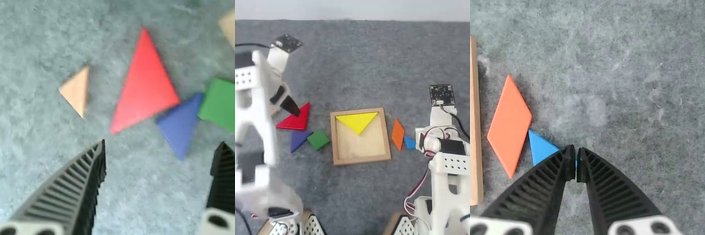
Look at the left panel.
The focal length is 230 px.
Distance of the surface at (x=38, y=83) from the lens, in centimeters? I'd say 21.5 centimeters.
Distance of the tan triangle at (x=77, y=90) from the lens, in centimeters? I'd say 20.3 centimeters.
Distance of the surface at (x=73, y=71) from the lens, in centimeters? I'd say 20.7 centimeters.
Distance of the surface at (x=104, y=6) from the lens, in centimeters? I'd say 18.7 centimeters.
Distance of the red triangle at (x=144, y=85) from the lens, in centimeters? I'd say 19.5 centimeters.
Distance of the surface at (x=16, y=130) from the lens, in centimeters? I'd say 23.4 centimeters.
